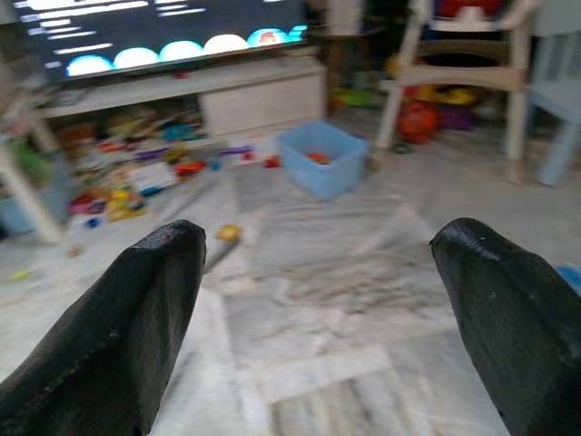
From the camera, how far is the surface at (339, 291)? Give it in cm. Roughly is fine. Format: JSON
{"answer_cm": 108}
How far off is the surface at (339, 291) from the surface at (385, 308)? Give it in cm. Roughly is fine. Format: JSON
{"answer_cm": 14}
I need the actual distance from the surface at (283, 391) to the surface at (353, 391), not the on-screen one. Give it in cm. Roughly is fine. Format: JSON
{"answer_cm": 17}
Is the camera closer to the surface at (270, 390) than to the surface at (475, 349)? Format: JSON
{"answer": false}
